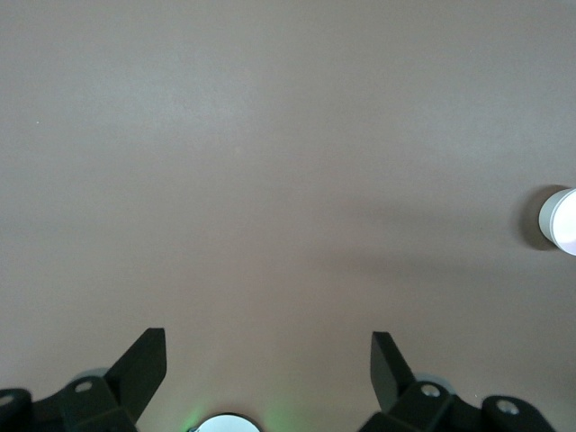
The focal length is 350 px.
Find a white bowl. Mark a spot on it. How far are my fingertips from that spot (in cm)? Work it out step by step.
Where the fingertips would meet: pixel (268, 351), depth ≈ 16.4 cm
White bowl: pixel (556, 220), depth ≈ 56.7 cm
Ahead = object depth - fingertip depth = 56.7 - 16.4 = 40.3 cm
Right of the fingertips ≈ 44.7 cm
Down from the fingertips ≈ -6.2 cm
Straight-line distance = sqrt(ahead^2 + right^2 + down^2) = sqrt(40.3^2 + 44.7^2 + (-6.2)^2) = 60.5 cm
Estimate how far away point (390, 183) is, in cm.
60.8
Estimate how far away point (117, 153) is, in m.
0.602
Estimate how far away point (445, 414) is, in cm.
9.6
